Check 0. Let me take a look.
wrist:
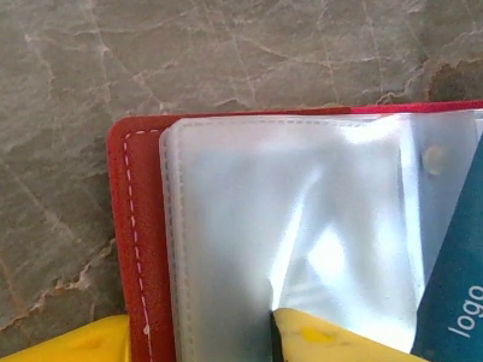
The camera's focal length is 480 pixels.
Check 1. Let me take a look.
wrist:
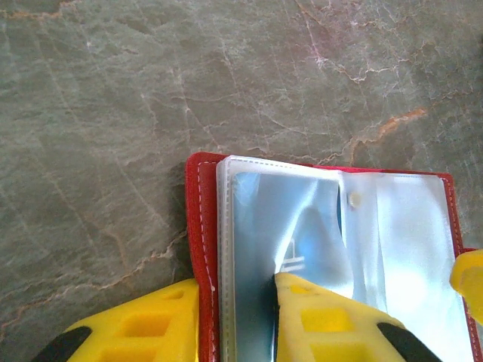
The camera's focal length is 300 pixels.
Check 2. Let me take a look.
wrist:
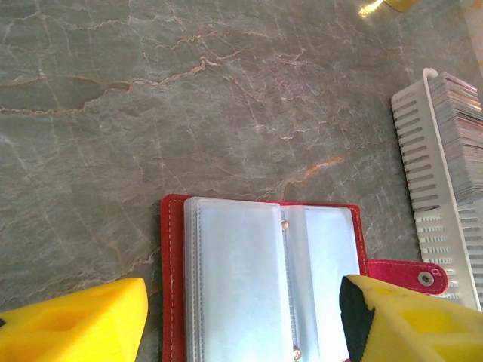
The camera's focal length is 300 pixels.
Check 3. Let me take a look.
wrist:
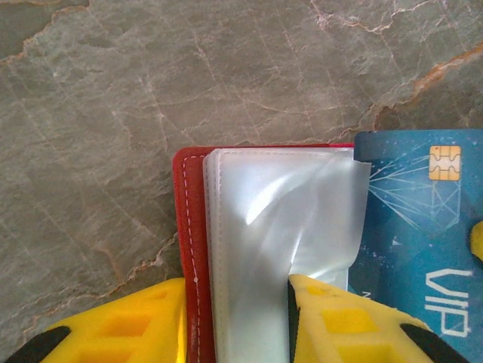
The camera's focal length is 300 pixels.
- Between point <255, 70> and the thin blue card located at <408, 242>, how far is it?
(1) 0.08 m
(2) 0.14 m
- 1
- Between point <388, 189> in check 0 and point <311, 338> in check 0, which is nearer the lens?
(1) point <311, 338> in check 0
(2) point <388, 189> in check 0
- 1
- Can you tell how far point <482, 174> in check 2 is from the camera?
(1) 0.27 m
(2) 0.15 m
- 1
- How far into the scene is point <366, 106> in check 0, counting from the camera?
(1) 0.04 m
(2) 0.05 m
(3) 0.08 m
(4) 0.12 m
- 4
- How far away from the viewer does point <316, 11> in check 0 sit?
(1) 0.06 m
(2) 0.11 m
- 2
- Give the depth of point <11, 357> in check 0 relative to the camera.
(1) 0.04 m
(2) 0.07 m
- 2
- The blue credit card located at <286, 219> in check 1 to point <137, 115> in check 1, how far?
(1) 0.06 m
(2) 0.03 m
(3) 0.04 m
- 1
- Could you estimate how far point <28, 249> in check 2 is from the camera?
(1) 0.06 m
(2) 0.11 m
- 2
